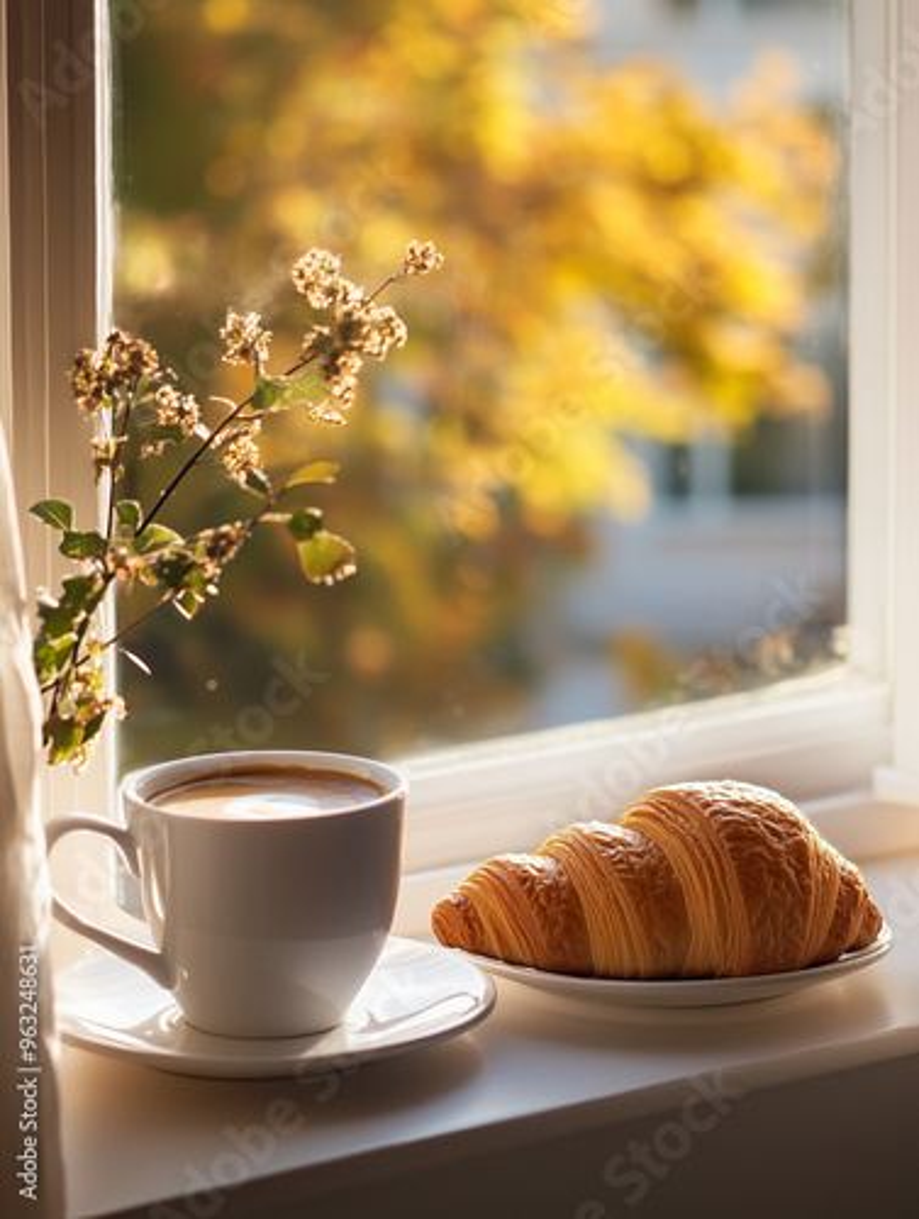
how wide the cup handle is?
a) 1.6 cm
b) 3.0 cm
b
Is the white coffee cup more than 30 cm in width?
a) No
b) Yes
a
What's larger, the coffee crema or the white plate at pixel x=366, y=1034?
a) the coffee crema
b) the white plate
b
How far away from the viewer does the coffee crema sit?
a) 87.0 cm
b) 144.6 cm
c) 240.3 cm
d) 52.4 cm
a
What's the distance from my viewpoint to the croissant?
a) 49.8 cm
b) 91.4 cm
b
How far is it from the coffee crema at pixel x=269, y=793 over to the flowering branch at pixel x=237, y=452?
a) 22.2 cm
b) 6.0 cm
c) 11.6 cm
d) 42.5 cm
c
